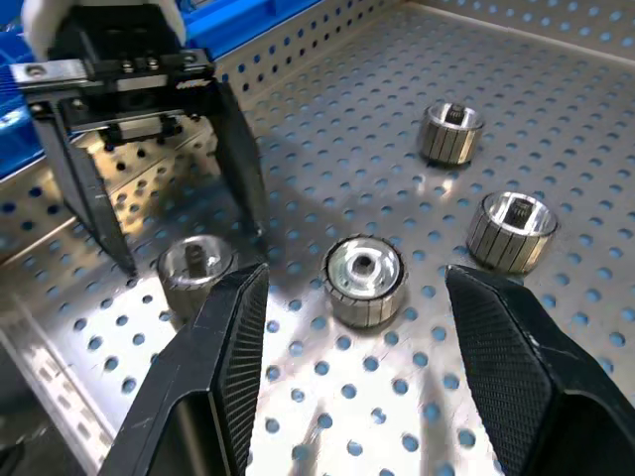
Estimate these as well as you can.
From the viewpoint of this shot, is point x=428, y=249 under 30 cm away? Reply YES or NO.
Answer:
YES.
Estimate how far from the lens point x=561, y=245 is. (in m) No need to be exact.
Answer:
Close to 0.20 m.
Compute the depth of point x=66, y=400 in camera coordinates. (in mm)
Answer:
About 160 mm.
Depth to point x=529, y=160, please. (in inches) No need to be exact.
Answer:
Roughly 9 in.
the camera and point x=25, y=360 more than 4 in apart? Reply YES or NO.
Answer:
YES.
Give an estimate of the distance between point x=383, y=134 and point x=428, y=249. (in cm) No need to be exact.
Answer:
Close to 10 cm.
